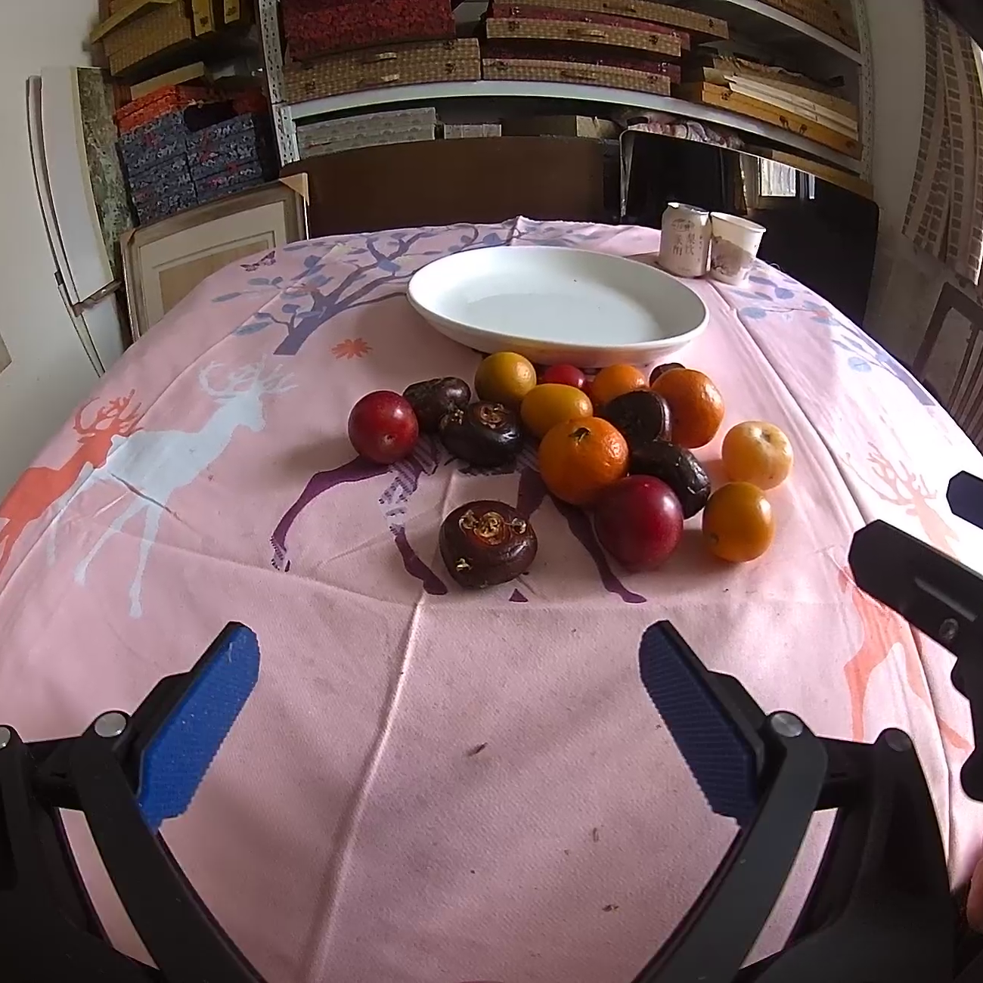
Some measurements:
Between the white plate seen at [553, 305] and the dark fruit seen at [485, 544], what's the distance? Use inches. I get 11.5in.
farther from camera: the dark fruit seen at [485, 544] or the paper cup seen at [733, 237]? My answer is the paper cup.
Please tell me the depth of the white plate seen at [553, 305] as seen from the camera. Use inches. Around 15.3in.
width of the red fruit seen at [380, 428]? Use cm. Probably around 3.7cm.
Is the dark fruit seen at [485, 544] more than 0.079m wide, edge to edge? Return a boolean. false
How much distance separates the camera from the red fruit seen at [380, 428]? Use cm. 23.8cm or so.
